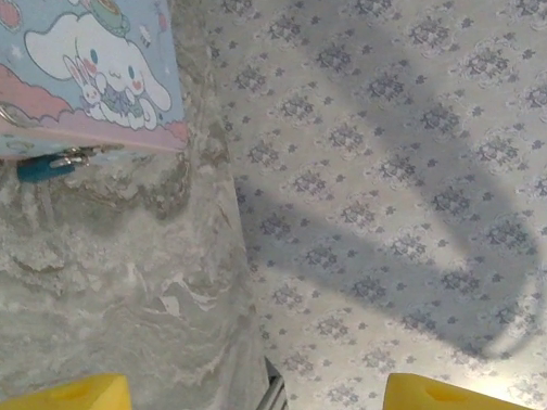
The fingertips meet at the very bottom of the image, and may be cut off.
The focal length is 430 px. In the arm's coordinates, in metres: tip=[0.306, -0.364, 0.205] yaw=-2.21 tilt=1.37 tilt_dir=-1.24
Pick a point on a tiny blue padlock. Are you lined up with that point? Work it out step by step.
Tiny blue padlock: at (45, 167)
Where the gripper would land if lowered straight down: left of the picture
Error right in the picture ≈ 0.058 m
Error up in the picture ≈ 0.148 m
Picture right, in the arm's axes = (cos(yaw), sin(yaw)) = (cos(-2.21), sin(-2.21)) = (-0.597, -0.803)
Picture up, in the arm's axes = (-sin(yaw), cos(yaw)) = (0.803, -0.597)
Move = error right × picture right + error up × picture up = 0.058 × (-0.597, -0.803) + 0.148 × (0.803, -0.597) = (0.084, -0.135) m
Goal = tip + move = (0.306, -0.364) + (0.084, -0.135) = (0.390, -0.499) m
Distance to move = √(0.084² + (-0.135)²) = 0.159 m
Lined up (within 0.02 m)? 0.159 ≥ 0.02, so no
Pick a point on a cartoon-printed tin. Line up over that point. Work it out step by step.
Cartoon-printed tin: at (61, 63)
Where the gripper would land if lowered straight down: left of the picture
Error right in the picture ≈ 0.008 m
Error up in the picture ≈ 0.162 m
Picture right, in the arm's axes = (cos(yaw), sin(yaw)) = (cos(-2.21), sin(-2.21)) = (-0.597, -0.803)
Picture up, in the arm's axes = (-sin(yaw), cos(yaw)) = (0.803, -0.597)
Move = error right × picture right + error up × picture up = 0.008 × (-0.597, -0.803) + 0.162 × (0.803, -0.597) = (0.125, -0.103) m
Goal = tip + move = (0.306, -0.364) + (0.125, -0.103) = (0.431, -0.467) m
Distance to move = √(0.125² + (-0.103)²) = 0.162 m
Lined up already (within 0.02 m)? 0.162 ≥ 0.02, so no
